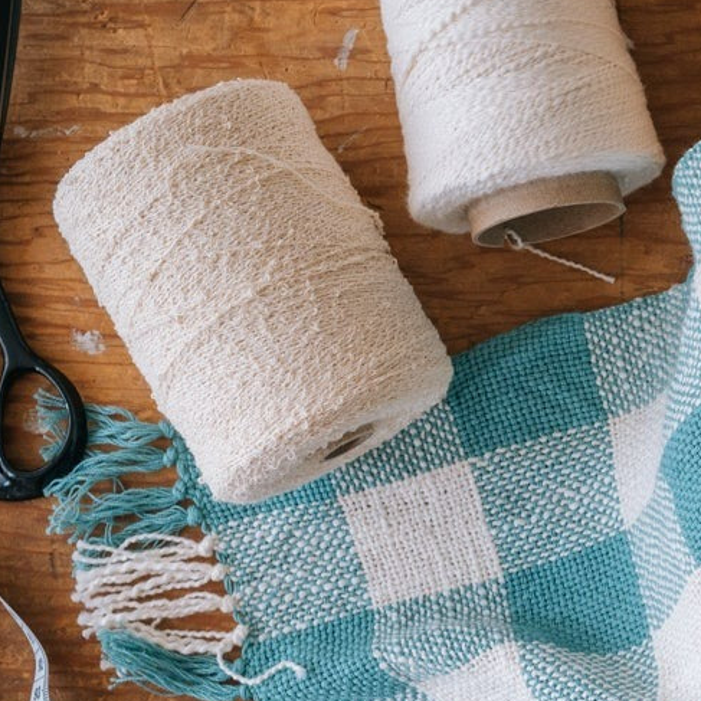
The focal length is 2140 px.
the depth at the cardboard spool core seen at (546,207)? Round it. It's 31 inches away.
